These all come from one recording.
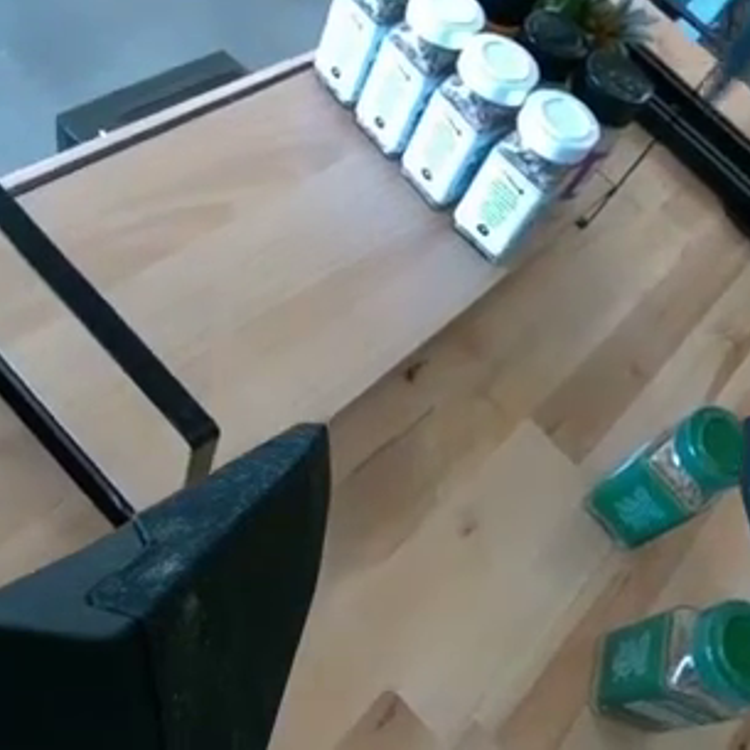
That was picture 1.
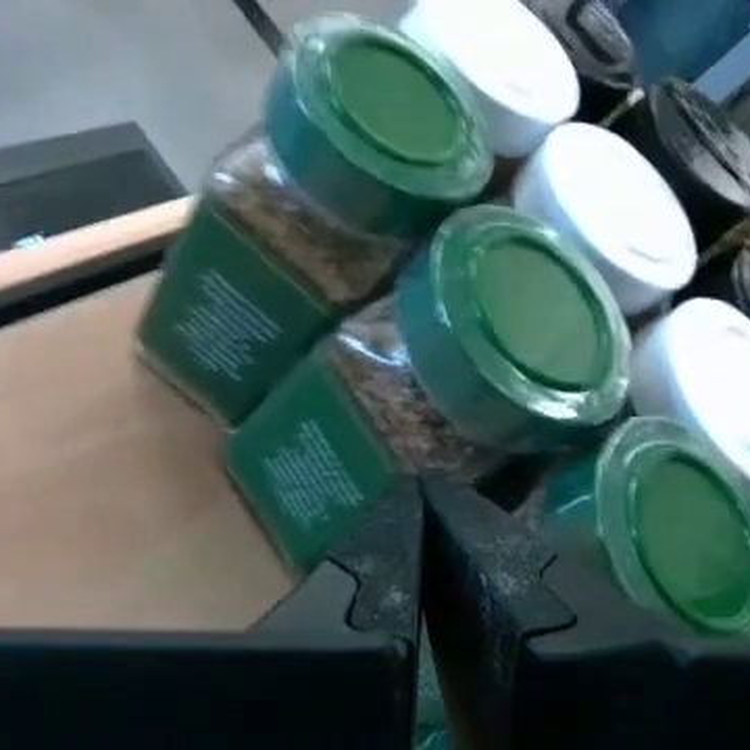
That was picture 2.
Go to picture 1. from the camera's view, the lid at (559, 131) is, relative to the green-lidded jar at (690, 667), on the left.
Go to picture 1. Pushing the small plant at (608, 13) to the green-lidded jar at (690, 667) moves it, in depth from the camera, closer
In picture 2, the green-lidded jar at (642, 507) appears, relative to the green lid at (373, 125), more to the right.
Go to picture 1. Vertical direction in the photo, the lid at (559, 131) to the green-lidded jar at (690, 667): down.
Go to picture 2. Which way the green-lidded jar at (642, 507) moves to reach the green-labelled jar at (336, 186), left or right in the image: left.
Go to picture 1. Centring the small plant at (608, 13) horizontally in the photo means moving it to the left.
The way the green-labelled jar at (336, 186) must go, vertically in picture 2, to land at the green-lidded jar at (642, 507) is down.
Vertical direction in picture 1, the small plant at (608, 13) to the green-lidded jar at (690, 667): down.
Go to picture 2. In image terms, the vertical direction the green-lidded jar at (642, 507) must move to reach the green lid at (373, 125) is up.
